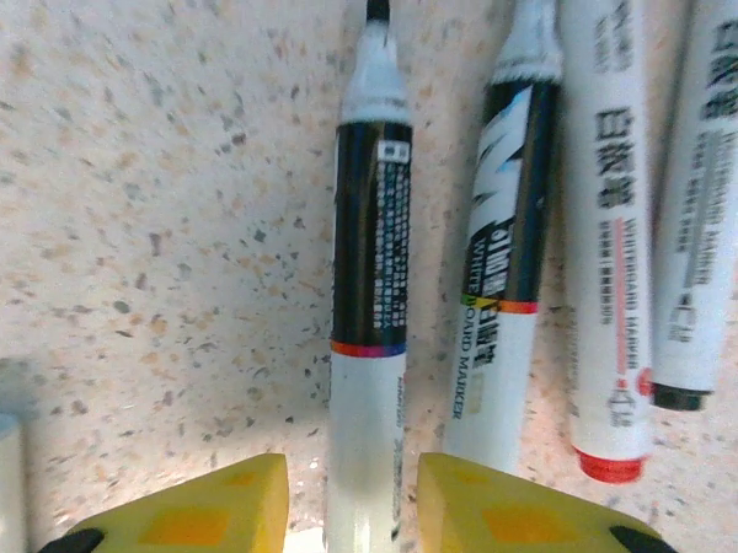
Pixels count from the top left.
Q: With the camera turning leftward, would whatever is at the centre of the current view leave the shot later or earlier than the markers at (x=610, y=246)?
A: later
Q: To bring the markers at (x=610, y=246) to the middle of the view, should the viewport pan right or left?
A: right
